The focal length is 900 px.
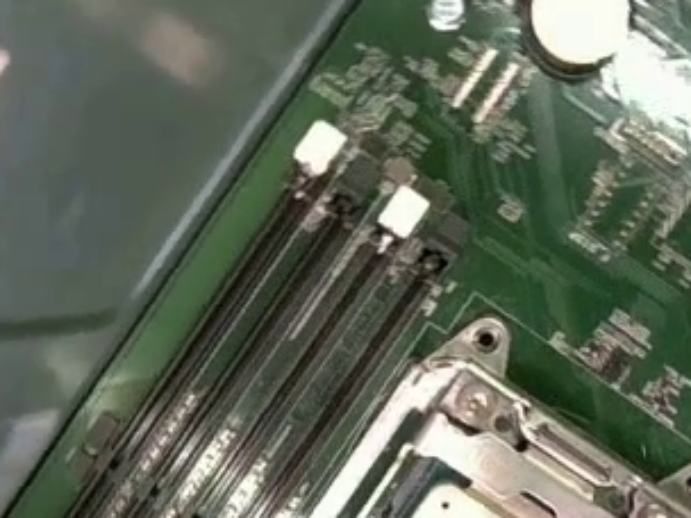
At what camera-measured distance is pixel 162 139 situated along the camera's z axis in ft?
0.491

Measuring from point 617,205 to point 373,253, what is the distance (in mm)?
54

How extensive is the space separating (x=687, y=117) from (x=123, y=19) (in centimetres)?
12.7

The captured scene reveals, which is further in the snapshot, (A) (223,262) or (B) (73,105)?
(A) (223,262)

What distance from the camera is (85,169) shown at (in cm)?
12.9

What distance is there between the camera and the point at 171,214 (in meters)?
0.182

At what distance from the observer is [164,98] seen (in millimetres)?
140

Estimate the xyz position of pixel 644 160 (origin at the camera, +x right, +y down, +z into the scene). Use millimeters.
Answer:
(65, -21, 191)

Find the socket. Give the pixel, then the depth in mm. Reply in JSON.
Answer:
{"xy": [596, 475], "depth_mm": 183}

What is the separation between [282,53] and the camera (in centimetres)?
18.2

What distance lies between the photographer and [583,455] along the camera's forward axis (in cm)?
18.3

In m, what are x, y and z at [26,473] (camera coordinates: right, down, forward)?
(-0.068, 0.046, 0.199)

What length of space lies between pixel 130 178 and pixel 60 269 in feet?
0.059

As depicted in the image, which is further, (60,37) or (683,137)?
(683,137)

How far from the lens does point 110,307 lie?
0.180 meters

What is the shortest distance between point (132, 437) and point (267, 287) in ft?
0.142

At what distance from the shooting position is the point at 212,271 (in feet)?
0.646

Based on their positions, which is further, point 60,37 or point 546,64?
point 546,64
